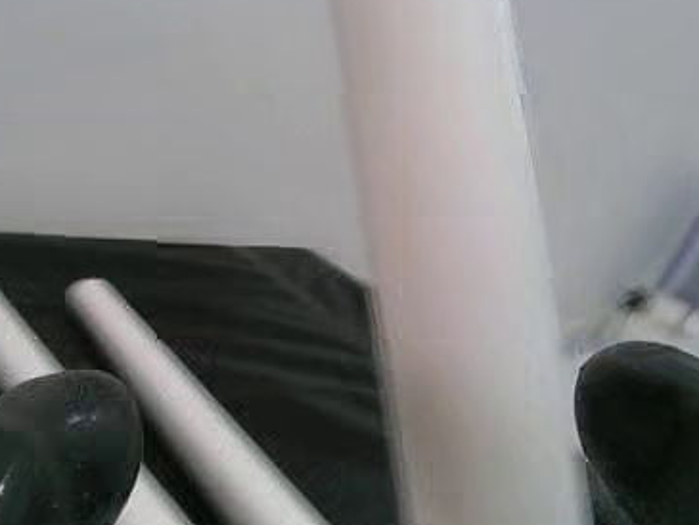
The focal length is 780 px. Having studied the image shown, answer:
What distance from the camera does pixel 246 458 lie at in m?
0.38

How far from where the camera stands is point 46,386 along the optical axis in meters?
0.09

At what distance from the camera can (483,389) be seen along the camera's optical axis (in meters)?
0.16

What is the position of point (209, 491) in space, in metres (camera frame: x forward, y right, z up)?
(0.366, -0.067, -0.110)

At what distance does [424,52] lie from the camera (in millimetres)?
163

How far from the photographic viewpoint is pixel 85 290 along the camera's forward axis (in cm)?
48.6

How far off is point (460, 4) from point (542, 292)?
6.1 cm

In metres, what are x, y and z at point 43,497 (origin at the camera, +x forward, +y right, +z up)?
(0.068, -0.028, -0.021)

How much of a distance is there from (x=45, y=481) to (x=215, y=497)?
31.1 centimetres

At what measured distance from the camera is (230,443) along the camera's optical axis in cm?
38.6

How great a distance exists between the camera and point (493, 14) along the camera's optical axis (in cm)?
16.8

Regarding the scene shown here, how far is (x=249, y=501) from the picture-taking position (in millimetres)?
354

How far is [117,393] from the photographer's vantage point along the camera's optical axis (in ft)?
0.30

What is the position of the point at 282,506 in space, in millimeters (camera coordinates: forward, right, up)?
(352, -31, -112)

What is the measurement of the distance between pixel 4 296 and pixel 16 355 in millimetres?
109
